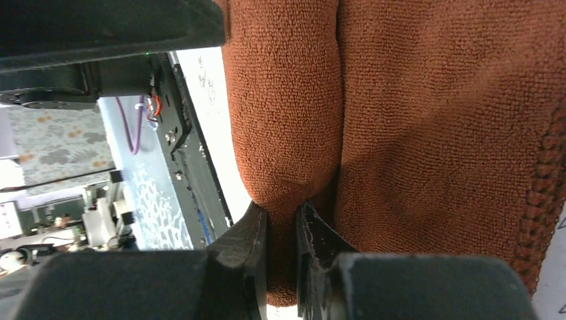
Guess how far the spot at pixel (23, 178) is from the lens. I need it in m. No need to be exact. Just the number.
1.69

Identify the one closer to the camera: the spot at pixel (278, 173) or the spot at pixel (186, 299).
spot at pixel (186, 299)

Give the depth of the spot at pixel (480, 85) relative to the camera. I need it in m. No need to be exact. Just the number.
0.09

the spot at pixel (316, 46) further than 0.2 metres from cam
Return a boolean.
False

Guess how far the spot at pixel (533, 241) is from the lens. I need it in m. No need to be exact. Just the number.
0.09

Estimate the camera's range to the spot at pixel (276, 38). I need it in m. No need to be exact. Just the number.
0.10

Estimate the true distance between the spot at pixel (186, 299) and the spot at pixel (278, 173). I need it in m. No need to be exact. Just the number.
0.09

